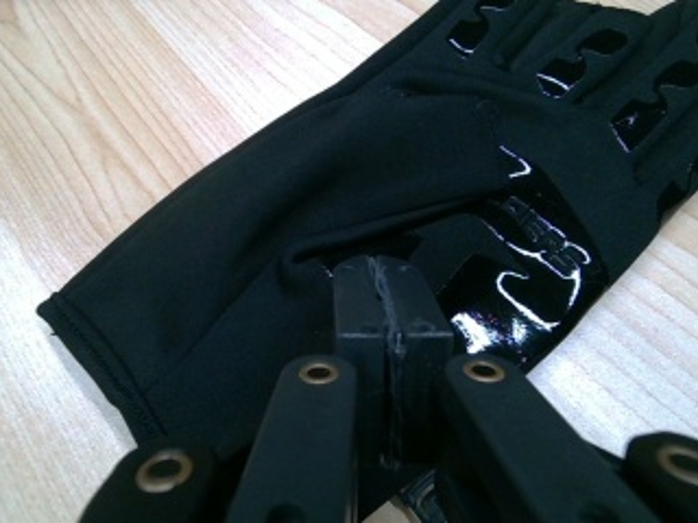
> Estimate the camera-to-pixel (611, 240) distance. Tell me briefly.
It's about 11.7 cm away.
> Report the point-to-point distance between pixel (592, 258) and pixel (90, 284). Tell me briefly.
Estimated: 11.9 cm.
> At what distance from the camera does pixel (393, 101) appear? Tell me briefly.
That's 13.9 cm.
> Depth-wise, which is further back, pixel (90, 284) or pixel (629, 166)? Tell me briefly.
That would be pixel (629, 166).
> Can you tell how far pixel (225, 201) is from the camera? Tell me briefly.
It's about 11.9 cm away.
